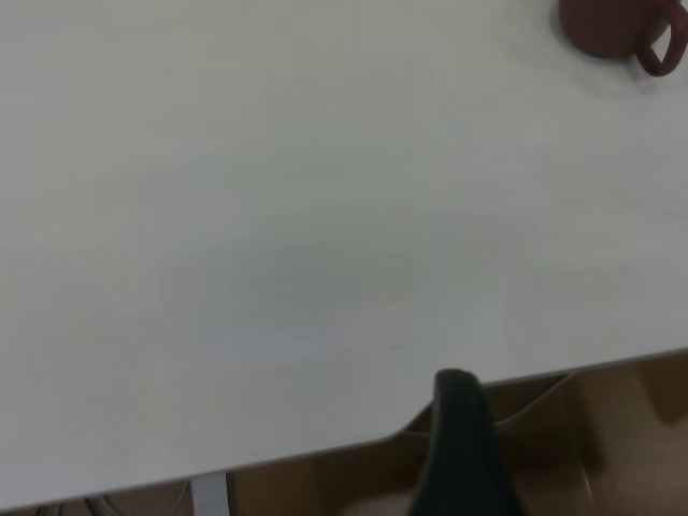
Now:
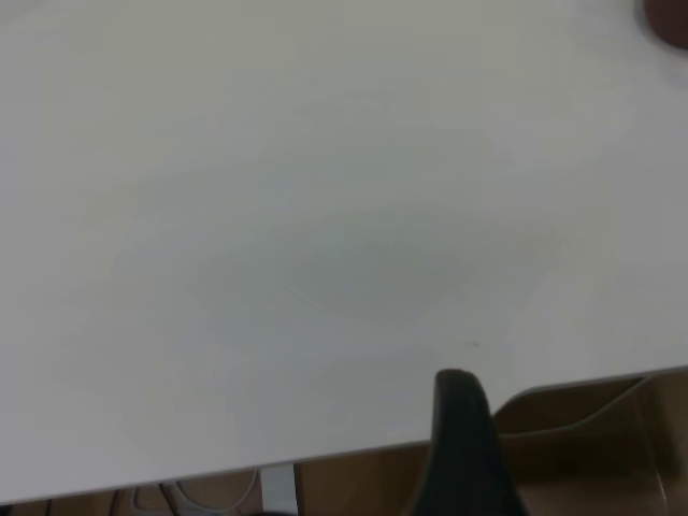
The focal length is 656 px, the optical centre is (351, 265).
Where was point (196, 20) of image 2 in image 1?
[109, 17]
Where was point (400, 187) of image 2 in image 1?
[322, 190]
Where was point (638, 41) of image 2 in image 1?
[551, 48]
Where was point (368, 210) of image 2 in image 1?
[290, 213]
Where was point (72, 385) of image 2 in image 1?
out of view
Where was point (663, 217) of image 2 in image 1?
[576, 219]
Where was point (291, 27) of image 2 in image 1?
[210, 26]
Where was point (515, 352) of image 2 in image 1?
[436, 353]
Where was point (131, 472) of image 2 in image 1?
[40, 490]
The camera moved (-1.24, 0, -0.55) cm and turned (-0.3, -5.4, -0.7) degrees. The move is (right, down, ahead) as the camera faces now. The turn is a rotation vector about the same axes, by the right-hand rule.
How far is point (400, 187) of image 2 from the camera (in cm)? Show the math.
Match in image 1: (322, 190)
Lens distortion: small
Corrected for the turn = (322, 190) rotated by (0.3, 5.4, 0.7) degrees = (385, 187)
Disparity in x = 385 - 400 = -15 px
Pixels from centre = 385 - 351 = 34 px
Depth = (focal length × move right - pixels from centre × move ahead) / disparity = (656 × (-1.24) - 34 × (-0.55)) / (-15) = (-813.44 - (-18.7)) / (-15) = -794.74 / (-15) = 53.0 cm
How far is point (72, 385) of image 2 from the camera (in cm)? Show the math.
Match in image 1: out of view, so can't triangulate
Depth ≈ 50.5 cm
